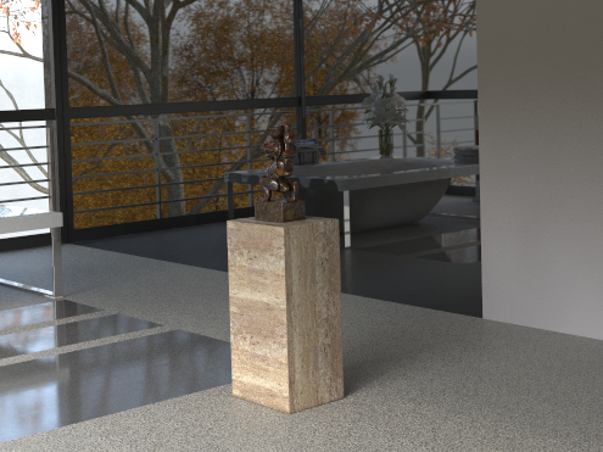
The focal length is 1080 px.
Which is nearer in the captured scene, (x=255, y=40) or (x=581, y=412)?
(x=581, y=412)

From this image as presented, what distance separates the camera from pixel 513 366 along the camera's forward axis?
186 inches

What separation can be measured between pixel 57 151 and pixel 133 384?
167 inches

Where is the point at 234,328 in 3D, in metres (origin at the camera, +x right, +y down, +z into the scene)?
(-0.26, 0.40, 4.26)

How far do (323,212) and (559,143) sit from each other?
1.64 metres

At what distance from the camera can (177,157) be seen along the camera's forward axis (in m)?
7.35

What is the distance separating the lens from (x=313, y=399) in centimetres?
416

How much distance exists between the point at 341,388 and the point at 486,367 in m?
0.77

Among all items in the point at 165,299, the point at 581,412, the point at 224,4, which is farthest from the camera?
the point at 224,4

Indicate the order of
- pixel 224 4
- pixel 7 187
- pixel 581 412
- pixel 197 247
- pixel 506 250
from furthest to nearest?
pixel 7 187
pixel 197 247
pixel 224 4
pixel 506 250
pixel 581 412

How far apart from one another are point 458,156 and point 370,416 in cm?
196

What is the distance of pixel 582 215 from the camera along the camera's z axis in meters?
5.15

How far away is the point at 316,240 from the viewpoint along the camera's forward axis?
4108 mm

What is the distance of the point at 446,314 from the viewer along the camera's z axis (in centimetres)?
573

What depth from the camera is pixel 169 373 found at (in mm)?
4662

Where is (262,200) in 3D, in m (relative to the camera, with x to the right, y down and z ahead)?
(-0.15, -0.10, 4.21)

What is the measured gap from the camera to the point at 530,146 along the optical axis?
209 inches

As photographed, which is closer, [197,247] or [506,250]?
[506,250]

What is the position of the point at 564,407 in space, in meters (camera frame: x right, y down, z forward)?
(0.96, 0.66, 4.15)

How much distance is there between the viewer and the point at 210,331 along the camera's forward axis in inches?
213

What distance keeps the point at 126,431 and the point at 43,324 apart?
1.89 meters

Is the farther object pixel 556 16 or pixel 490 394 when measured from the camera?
pixel 556 16

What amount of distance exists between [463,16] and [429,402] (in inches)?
85.1
